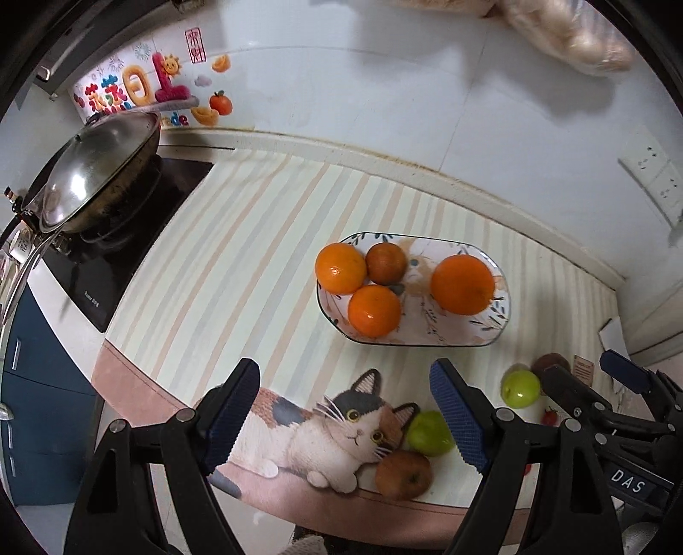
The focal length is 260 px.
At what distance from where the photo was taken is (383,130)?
368 millimetres

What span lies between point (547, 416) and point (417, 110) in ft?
1.640

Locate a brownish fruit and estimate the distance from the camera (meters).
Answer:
(386, 264), 0.310 meters

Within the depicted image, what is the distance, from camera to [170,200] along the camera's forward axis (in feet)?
1.366

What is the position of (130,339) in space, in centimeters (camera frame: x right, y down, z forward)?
(-33.7, 7.8, 30.7)

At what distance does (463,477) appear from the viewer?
0.828 feet

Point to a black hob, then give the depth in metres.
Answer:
[128, 239], 0.373 metres

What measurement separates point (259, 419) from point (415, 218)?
0.379 metres

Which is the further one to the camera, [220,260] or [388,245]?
[220,260]

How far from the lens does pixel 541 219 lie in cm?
37.8

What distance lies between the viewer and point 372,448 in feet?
0.892

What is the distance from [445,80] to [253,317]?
42.1 cm

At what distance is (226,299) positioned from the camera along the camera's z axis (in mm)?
343

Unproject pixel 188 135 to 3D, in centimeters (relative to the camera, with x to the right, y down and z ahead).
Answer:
(-37.3, -37.2, 46.9)

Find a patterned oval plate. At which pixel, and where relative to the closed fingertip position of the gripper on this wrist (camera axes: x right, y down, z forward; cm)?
(453,337), offset (14.2, 2.7, 18.3)

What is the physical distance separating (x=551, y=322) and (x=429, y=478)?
33.1 centimetres

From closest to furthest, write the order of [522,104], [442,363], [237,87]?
[442,363] < [522,104] < [237,87]

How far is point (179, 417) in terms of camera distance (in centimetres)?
6.7

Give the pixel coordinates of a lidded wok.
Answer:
[92, 175]

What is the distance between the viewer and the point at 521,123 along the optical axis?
251 millimetres

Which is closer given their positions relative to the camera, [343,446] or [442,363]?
[442,363]
